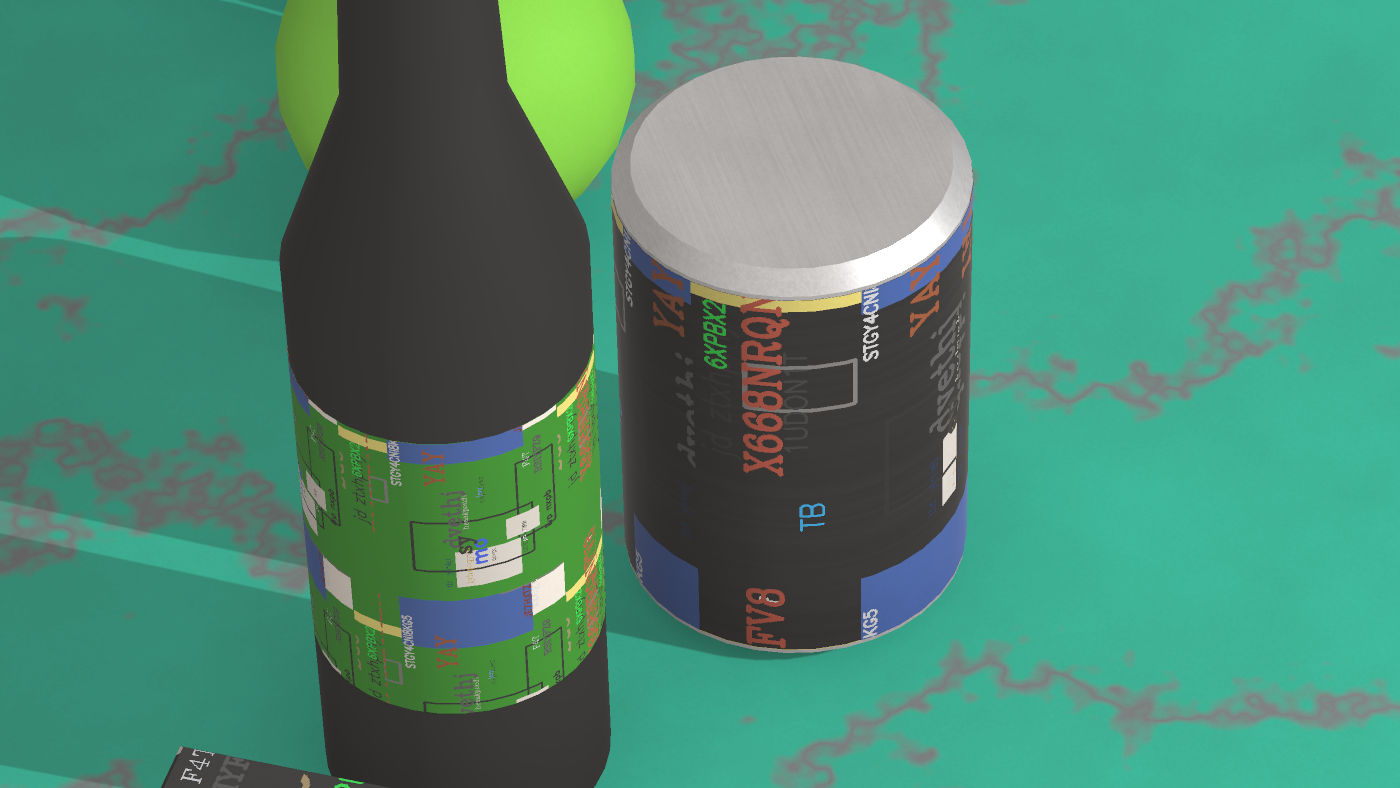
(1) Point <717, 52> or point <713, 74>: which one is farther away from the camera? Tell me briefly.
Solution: Looks like point <717, 52>.
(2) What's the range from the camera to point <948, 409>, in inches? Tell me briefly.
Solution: Looks like 45.9 in.
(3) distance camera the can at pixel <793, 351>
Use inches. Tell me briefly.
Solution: 44.5 in or so.
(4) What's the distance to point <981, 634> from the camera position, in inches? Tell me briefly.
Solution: 47.2 in, roughly.
